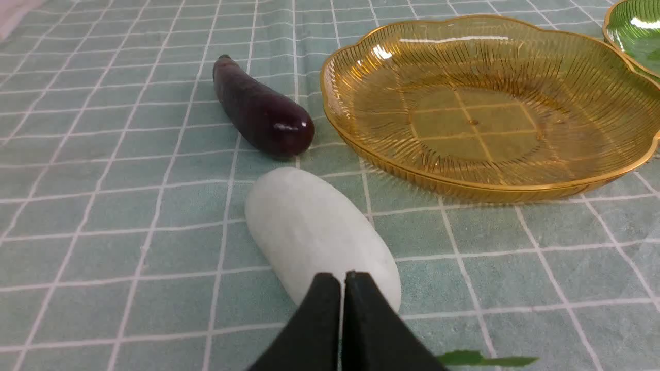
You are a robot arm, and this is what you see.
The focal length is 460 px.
Hey, how wide's the eggplant?
a. 4 cm
b. 2 cm
Answer: a. 4 cm
Estimate depth: the eggplant.
a. 20 cm
b. 7 cm
c. 12 cm
d. 33 cm
Answer: d. 33 cm
